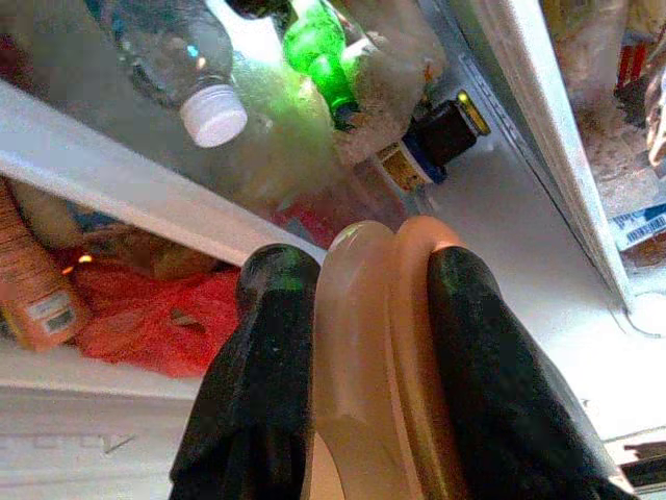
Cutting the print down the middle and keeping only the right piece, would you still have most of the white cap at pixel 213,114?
No.

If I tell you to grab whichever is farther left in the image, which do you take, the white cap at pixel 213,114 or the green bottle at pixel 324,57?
The white cap.

